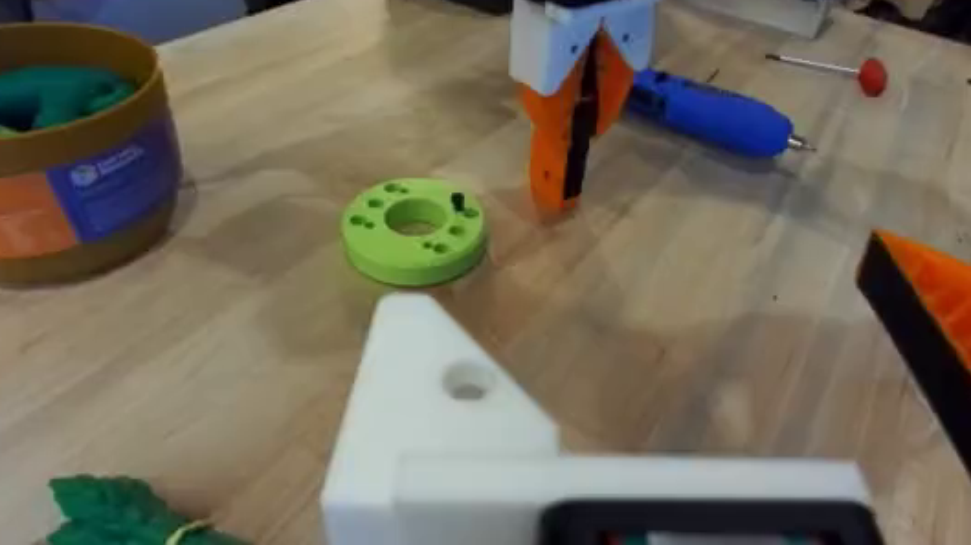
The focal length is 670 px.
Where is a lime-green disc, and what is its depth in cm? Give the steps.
Position in the image: (415, 221)
Edge pixels: (342, 232), (485, 232)
Size in pixels = 485 - 342 = 143 px
Physical size: about 8.5 cm
Distance from the camera = focal length * physical size / size in pixels = 670 * 8.5 / 143 = 39.8 cm
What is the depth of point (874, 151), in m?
0.595
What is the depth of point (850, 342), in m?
0.401
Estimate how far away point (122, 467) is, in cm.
29.1
